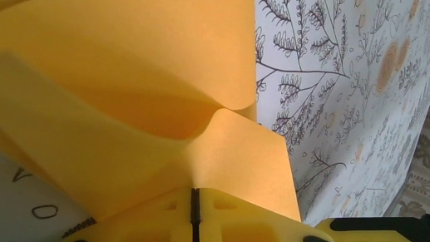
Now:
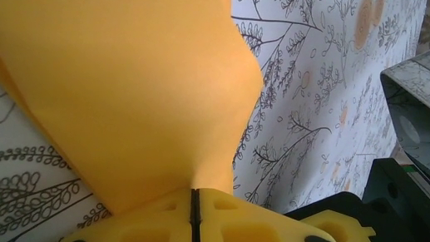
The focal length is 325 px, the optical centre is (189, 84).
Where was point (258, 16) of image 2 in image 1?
[299, 68]
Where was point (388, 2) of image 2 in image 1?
[412, 49]
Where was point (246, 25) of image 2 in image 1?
[289, 76]
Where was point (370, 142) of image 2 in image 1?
[380, 178]
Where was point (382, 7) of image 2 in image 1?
[405, 54]
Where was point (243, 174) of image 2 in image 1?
hidden
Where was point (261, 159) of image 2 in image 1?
hidden
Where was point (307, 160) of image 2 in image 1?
[322, 192]
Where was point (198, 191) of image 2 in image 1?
on the gripper
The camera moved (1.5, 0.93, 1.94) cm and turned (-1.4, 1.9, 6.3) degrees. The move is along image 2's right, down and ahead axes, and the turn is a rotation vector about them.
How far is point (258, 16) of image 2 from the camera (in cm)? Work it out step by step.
In image 1: (299, 68)
Lens distortion: small
Without the rotation = (299, 68) rotated by (1.4, -1.9, -6.3) degrees = (285, 49)
Parallax in y = 49 − 16 = 33 px
Pixels from centre = 49 − 84 = -35 px
Depth = (focal length × move down − pixels from centre × move ahead) / parallax = (325 × 0.93 − (-35) × 1.94) / 33 = (302.25 − (-67.9)) / 33 = 370.15 / 33 = 11.2 cm
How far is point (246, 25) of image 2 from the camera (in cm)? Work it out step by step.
In image 1: (289, 76)
Lens distortion: small
Without the rotation = (289, 76) rotated by (1.4, -1.9, -6.3) degrees = (276, 58)
Parallax in y = 58 − 25 = 33 px
Pixels from centre = 58 − 84 = -26 px
Depth = (focal length × move down − pixels from centre × move ahead) / parallax = (325 × 0.93 − (-26) × 1.94) / 33 = (302.25 − (-50.44)) / 33 = 352.69 / 33 = 10.7 cm
